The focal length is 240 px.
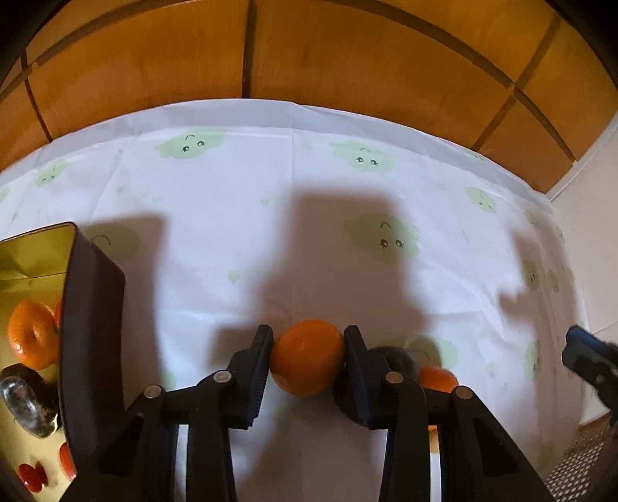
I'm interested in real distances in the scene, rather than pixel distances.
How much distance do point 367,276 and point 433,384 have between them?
3.27 inches

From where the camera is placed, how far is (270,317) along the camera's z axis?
0.435ft

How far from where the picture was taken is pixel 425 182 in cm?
22.1

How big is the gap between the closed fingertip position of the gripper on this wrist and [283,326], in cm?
1.4

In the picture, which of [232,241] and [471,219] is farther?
[471,219]

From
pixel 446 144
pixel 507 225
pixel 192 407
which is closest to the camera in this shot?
pixel 192 407

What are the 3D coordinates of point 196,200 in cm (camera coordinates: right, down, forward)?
(-8.1, -5.0, 15.5)

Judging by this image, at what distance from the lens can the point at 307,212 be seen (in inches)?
6.68

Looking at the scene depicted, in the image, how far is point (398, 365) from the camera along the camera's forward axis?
0.346 feet

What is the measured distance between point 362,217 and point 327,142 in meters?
0.094

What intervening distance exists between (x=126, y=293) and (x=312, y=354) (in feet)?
0.388

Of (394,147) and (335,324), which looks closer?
(335,324)

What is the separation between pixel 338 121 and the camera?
236 millimetres

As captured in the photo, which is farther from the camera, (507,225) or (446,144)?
(446,144)

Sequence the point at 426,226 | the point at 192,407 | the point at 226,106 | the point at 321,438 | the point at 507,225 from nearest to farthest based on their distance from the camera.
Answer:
the point at 192,407, the point at 321,438, the point at 426,226, the point at 226,106, the point at 507,225

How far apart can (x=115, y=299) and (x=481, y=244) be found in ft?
1.049

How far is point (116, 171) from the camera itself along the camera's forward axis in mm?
153

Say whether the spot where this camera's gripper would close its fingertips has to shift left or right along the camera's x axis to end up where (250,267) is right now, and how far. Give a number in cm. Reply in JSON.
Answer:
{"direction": "left", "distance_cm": 3.4}

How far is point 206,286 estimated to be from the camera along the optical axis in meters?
0.131

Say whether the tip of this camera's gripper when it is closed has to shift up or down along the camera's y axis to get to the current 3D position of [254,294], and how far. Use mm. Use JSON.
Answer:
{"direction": "up", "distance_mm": 20}

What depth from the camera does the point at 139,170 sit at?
157 mm

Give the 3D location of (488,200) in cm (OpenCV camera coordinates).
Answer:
(25.3, -9.5, 24.9)

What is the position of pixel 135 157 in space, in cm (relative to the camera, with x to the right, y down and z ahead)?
(-16.2, -10.5, 16.3)

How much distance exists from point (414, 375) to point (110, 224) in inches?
8.80

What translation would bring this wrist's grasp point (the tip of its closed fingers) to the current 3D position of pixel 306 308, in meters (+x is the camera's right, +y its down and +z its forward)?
(0.000, -0.011, 0.009)

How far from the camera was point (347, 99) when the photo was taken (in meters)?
0.255

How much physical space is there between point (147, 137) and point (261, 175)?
0.143 meters
